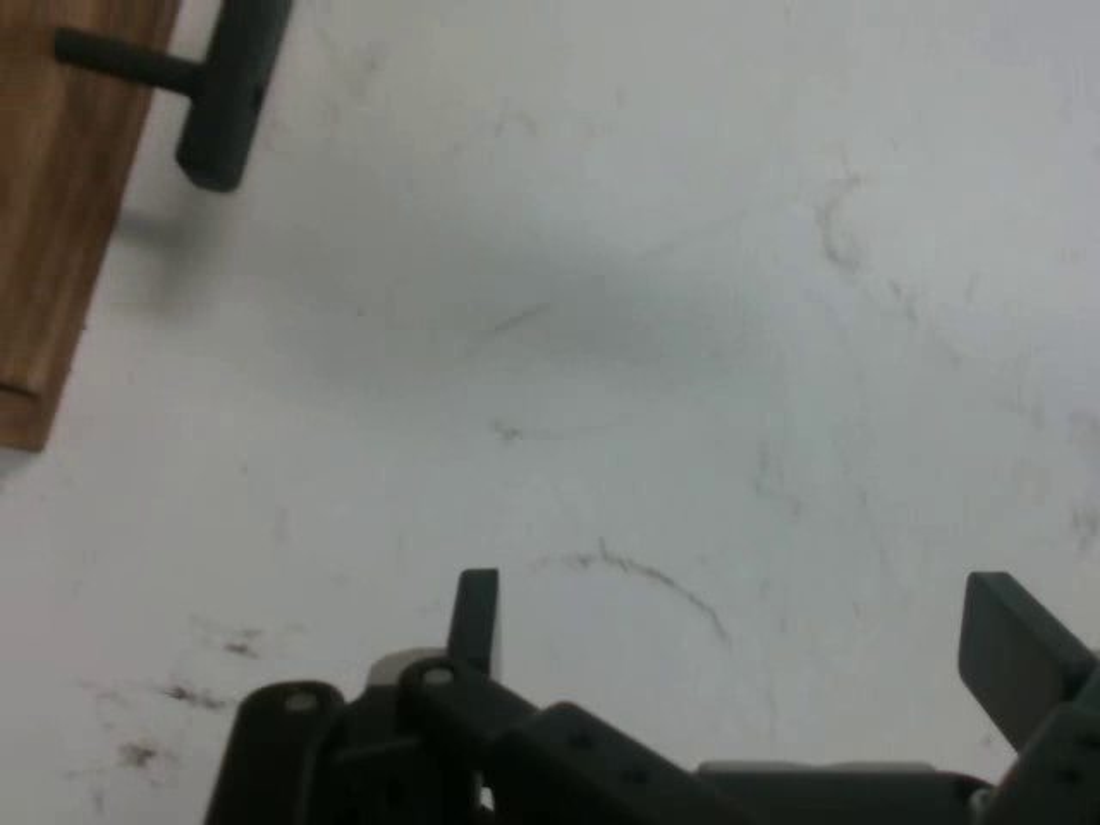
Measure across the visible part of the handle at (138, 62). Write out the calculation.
Actual span: about 5.6 cm
Edge pixels: (53, 38), (263, 99)
Apparent span = sqrt((263 - 53)^2 + (99 - 38)^2) = 219 px
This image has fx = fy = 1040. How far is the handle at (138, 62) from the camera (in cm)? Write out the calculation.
Distance = focal length * actual span / apparent span = 1040 * 5.6 / 219 = 26.6 cm
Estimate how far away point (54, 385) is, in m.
0.329
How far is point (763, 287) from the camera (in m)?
0.348
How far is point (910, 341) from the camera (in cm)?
34.7
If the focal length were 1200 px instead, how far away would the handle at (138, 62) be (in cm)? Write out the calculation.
Distance = focal length * actual span / apparent span = 1200 * 5.6 / 219 = 30.7 cm
